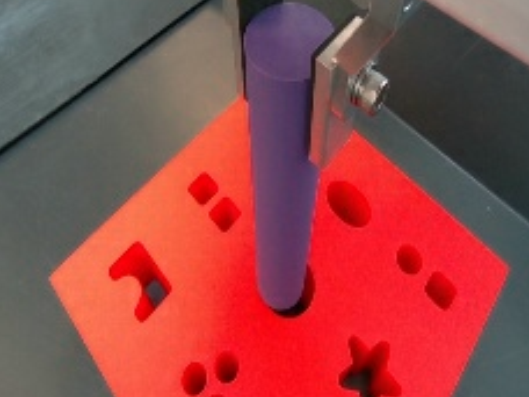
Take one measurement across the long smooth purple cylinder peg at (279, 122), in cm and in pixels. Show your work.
Actual size ~ 13.8 cm
Edges: (262, 294), (291, 3)
Apparent size = sqrt((291 - 262)**2 + (294 - 3)**2) = 292 px
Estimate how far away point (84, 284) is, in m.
0.242
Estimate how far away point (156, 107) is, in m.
0.366
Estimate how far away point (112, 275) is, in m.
0.250
